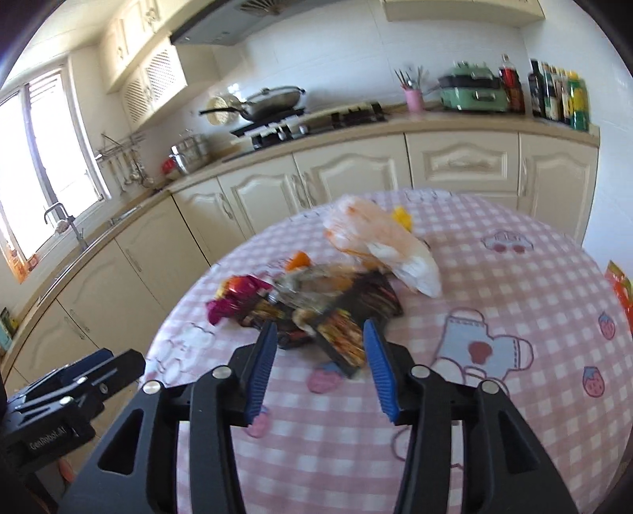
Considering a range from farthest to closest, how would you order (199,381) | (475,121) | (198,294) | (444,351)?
1. (475,121)
2. (198,294)
3. (444,351)
4. (199,381)

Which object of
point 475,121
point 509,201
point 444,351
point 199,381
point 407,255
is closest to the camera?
point 199,381

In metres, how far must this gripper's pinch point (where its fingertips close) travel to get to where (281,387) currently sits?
0.09

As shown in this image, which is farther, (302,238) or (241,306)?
(302,238)

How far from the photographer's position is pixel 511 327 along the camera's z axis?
0.497 ft

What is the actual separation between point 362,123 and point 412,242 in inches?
30.15

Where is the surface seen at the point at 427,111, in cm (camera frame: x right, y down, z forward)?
(46.1, -65.1, 81.3)

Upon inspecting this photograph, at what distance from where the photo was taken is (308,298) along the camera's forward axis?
0.23m

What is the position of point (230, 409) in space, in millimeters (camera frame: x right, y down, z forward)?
(-28, 45, 63)

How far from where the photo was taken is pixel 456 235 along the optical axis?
0.27 m

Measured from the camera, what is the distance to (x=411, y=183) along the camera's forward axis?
755mm

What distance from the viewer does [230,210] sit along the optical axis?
3.585 feet

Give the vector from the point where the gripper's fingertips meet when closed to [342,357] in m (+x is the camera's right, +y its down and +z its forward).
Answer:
(0.016, 0.033, 0.045)

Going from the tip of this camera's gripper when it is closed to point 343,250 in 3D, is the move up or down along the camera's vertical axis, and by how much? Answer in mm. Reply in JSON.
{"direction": "up", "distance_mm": 49}

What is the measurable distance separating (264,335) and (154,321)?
1304 millimetres

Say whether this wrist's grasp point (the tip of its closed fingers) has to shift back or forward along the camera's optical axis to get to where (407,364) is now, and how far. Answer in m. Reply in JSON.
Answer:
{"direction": "back", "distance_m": 0.047}

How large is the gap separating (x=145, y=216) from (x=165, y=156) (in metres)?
0.91

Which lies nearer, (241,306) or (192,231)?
(241,306)

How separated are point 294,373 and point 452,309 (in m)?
0.15

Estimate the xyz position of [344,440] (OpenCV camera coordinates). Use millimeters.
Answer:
(17, 117, 131)

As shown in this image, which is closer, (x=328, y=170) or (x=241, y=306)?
(x=241, y=306)

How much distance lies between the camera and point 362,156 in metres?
0.75

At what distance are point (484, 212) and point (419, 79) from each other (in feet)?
3.31

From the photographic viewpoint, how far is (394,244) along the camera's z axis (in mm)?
197

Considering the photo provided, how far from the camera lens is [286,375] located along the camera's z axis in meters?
0.19

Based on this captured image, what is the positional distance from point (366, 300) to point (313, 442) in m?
0.12

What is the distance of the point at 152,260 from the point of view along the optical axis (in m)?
1.06
